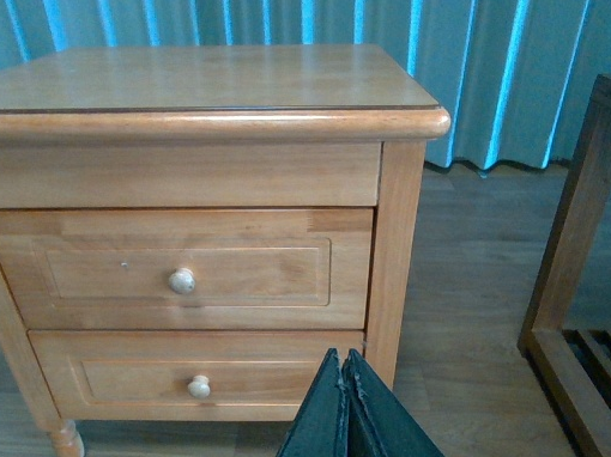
[request] From the camera's view, compared with the round knob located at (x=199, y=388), is the drawer located at (x=82, y=268) right or left?
[reply] left
[request] in the photo, does the drawer located at (x=82, y=268) have to go down or up to get to the round knob?
[reply] down
